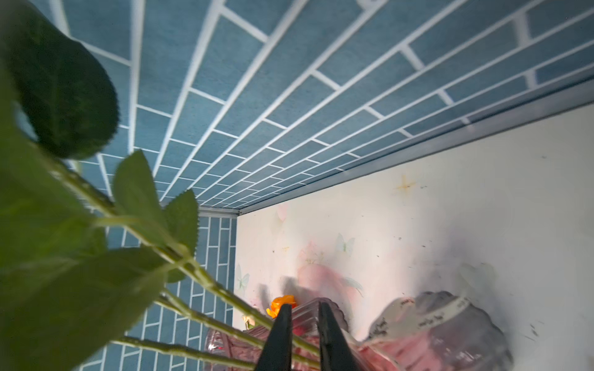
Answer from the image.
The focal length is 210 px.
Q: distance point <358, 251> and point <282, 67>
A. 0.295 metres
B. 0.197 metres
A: A
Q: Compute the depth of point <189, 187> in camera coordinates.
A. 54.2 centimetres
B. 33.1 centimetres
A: A
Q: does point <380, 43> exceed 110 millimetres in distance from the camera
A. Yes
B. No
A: A
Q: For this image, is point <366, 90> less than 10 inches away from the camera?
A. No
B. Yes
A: B
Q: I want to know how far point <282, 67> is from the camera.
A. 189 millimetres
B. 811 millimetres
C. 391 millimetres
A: A
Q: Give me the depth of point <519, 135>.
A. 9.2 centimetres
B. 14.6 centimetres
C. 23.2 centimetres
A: C
